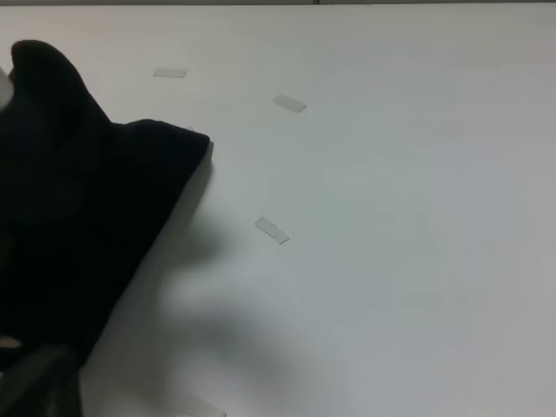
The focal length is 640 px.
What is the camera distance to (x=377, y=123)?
1.814 feet

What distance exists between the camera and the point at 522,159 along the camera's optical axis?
0.508 metres

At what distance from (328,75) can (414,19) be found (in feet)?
0.387

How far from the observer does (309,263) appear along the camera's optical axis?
464 mm

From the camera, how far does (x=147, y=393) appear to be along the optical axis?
0.412 m

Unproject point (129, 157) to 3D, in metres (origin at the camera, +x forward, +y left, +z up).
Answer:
(0.493, 0.113, 0.039)

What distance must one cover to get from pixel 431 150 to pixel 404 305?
0.152m

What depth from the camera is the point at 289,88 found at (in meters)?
0.596

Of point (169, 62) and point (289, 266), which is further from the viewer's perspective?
point (169, 62)

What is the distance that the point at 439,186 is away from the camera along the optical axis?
499mm

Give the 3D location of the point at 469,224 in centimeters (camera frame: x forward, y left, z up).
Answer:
(47.2, -14.3, -1.2)

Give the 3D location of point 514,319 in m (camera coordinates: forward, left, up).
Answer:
(0.417, -0.156, -0.073)

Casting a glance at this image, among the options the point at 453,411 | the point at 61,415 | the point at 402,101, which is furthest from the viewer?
the point at 402,101

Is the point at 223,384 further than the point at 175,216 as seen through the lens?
No

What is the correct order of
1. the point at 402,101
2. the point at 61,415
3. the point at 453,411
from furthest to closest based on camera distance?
the point at 402,101 → the point at 453,411 → the point at 61,415

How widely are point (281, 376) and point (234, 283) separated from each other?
0.082 metres

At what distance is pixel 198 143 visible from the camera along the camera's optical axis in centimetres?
53.6

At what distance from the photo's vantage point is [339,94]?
0.584 meters

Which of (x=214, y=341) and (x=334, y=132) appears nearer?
(x=214, y=341)

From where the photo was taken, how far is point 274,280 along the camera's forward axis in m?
0.457

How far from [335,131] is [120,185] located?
18.7cm

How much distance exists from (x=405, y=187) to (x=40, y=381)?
0.428 metres

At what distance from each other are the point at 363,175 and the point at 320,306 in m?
0.127
